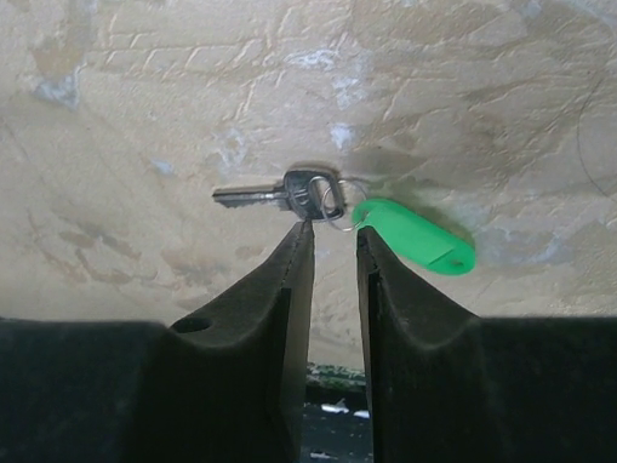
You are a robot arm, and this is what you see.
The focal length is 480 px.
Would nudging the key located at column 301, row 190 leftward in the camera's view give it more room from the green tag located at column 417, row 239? yes
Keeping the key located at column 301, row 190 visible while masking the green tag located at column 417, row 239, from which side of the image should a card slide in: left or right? right
